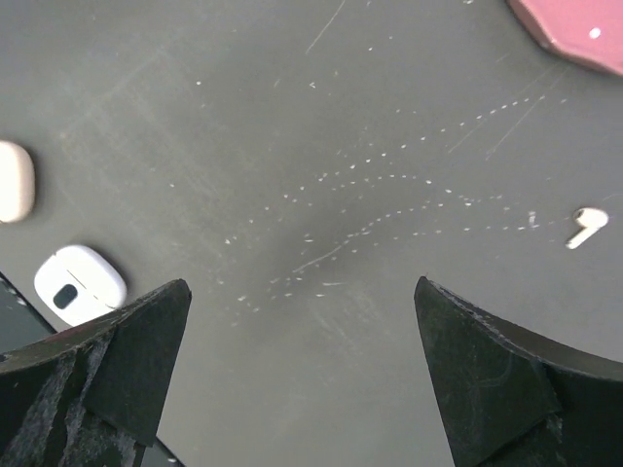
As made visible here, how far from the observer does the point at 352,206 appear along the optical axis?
27.0cm

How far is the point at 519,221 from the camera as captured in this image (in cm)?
27.5

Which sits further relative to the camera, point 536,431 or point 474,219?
point 474,219

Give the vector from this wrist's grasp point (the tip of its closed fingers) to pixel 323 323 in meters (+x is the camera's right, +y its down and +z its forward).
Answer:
(0.013, 0.042, 0.125)

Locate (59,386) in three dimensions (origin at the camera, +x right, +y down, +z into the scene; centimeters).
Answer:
(-4.8, 2.9, 7.2)

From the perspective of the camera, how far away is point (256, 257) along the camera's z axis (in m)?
0.27

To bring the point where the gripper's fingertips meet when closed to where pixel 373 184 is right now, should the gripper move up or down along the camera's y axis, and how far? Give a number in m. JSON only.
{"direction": "up", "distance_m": 0.057}

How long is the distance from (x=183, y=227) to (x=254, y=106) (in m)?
0.10

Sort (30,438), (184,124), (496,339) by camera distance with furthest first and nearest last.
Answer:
(184,124) → (496,339) → (30,438)

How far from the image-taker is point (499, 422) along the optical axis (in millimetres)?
84

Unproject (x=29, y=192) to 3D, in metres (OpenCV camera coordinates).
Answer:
(-0.187, -0.030, 0.250)

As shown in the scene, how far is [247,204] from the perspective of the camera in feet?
0.88

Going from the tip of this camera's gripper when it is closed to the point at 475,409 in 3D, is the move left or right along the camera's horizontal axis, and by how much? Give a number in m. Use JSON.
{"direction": "right", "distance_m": 0.045}

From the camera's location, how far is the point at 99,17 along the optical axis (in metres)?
0.26

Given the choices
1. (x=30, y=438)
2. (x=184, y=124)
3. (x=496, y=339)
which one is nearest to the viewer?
(x=30, y=438)

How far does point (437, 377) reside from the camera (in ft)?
0.41

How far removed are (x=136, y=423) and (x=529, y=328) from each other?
274 millimetres

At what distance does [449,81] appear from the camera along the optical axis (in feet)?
0.88

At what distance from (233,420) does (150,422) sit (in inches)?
7.11

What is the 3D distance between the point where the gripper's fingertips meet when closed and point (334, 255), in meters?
0.12

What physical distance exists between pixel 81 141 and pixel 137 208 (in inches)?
2.36

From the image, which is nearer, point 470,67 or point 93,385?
point 93,385

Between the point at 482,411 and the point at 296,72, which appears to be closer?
the point at 482,411

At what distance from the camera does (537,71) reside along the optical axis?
10.61 inches

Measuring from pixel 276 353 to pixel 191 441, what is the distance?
0.09 m

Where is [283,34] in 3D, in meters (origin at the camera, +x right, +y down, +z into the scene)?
(-0.019, -0.140, 0.262)

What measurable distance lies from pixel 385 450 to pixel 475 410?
8.60 inches
